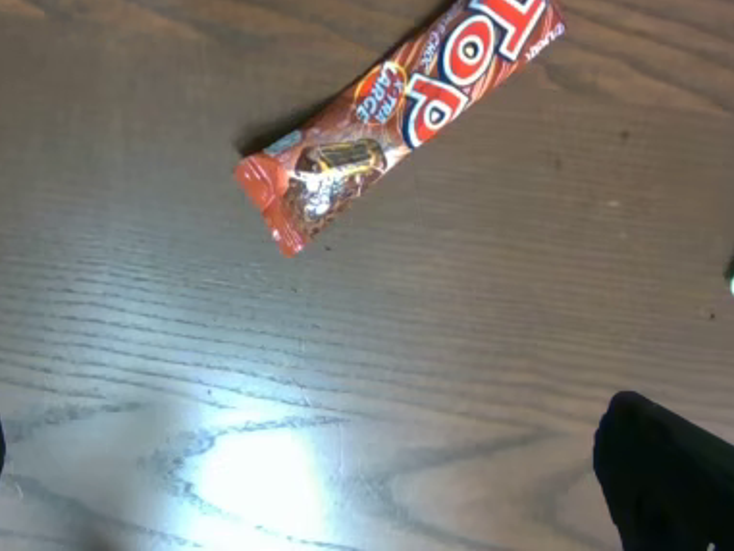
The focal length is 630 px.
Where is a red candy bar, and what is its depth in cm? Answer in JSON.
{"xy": [322, 164], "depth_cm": 28.2}
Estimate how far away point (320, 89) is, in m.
0.301
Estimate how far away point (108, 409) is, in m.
0.314
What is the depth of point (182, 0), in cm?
28.9
